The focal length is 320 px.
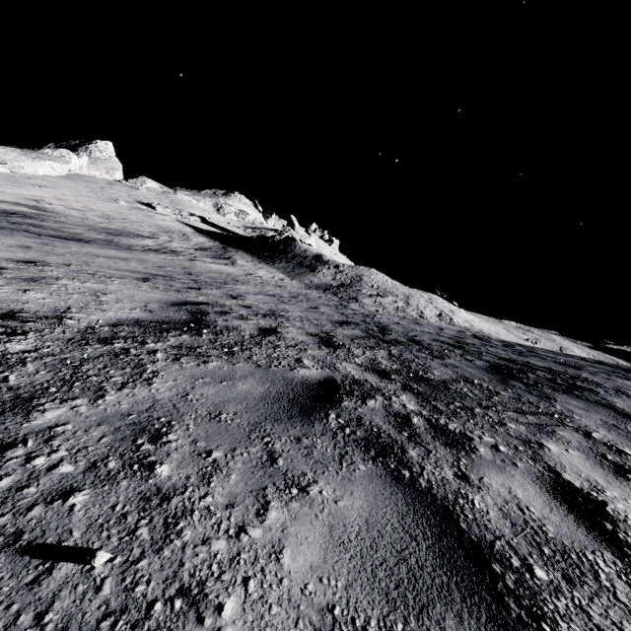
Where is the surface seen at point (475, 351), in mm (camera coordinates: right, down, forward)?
(3763, 845, 7410)

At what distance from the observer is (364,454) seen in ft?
6.82

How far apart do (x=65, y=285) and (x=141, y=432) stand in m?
4.25

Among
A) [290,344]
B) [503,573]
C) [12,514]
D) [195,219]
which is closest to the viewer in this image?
[12,514]

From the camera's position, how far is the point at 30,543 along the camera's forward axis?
1.12 metres

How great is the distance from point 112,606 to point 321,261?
25957 millimetres

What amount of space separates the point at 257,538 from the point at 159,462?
2.23 ft

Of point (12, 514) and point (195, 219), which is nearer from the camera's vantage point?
point (12, 514)

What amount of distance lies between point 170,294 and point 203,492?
5.70 metres

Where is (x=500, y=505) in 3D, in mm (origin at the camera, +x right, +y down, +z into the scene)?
(1073, 1101, 1831)

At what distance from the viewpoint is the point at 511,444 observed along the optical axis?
8.66 feet

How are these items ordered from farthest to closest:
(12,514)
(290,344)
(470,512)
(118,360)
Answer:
(290,344) > (118,360) > (470,512) > (12,514)

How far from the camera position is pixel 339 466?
74.5 inches

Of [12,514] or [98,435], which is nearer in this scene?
[12,514]

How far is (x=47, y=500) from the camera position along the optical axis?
130 cm

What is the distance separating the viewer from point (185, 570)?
1.13 meters

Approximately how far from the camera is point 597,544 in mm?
1700

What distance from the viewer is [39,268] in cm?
555

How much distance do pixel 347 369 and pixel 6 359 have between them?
3.21m

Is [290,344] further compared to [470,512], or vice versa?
[290,344]

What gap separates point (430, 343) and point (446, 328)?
872 cm

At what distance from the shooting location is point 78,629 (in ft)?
2.98

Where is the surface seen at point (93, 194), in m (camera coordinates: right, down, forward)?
(-21.02, -11.42, 29.83)
